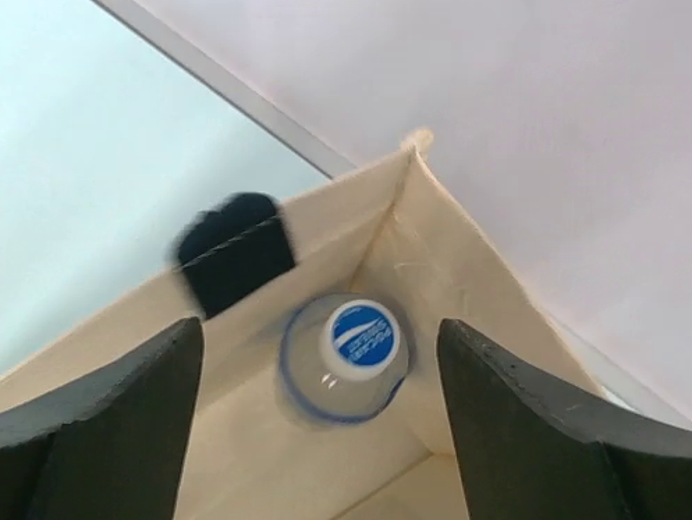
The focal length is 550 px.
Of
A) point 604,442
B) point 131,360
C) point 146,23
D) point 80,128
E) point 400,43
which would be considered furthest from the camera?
point 146,23

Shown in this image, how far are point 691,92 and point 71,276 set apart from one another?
0.412 m

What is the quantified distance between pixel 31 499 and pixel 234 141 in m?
0.436

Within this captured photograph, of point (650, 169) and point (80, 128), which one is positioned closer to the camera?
point (650, 169)

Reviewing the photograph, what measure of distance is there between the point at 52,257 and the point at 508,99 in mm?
351

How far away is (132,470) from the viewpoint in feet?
0.308

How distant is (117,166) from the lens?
1.476ft

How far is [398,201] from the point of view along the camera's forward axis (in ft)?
0.681

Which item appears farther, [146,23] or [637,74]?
[146,23]

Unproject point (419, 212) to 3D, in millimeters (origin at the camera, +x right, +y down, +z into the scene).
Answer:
(27, -17, 203)

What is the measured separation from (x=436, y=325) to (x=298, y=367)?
71mm

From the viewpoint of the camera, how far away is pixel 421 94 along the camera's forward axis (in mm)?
351

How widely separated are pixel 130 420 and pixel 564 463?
0.069 m

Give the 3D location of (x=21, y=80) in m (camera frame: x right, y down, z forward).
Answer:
(-0.285, -0.158, 0.464)

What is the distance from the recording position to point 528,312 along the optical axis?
18.3 cm

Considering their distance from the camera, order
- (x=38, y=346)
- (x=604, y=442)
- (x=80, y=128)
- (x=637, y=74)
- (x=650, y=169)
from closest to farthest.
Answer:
(x=604, y=442)
(x=637, y=74)
(x=650, y=169)
(x=38, y=346)
(x=80, y=128)

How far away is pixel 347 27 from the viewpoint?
34.8 centimetres

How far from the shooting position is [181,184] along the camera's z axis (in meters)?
0.453

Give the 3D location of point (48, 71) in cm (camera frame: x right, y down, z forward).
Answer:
(-26.4, -16.7, 47.0)

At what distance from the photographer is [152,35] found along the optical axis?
49.8 cm

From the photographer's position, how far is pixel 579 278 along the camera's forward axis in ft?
1.268

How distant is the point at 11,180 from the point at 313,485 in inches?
13.43
